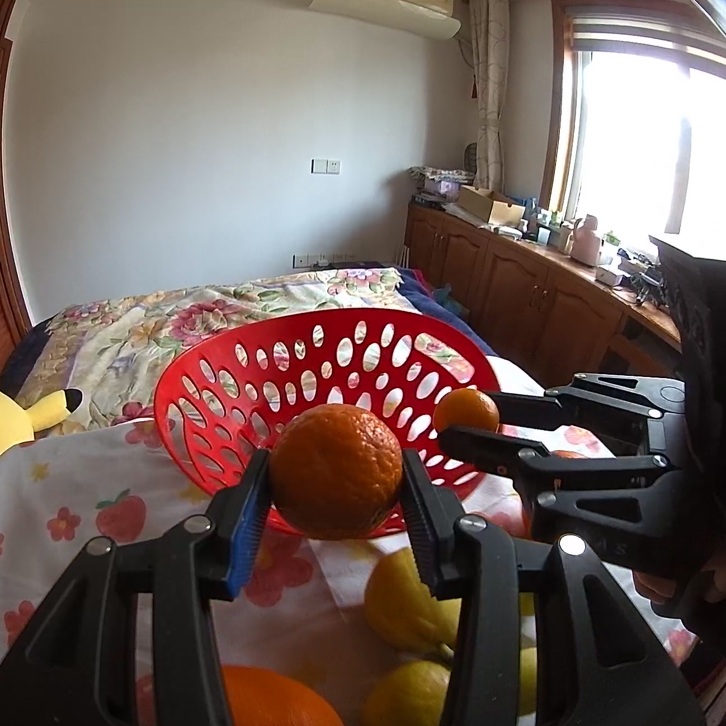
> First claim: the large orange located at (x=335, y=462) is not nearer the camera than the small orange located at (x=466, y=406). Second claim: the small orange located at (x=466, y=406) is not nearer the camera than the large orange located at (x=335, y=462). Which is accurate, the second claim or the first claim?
The second claim.
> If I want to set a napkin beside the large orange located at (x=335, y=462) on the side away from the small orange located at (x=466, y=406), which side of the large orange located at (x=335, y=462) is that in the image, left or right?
Left.
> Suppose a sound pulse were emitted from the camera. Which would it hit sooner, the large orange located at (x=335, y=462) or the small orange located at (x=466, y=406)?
The large orange.
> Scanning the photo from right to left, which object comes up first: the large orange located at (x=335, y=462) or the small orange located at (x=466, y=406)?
The small orange.
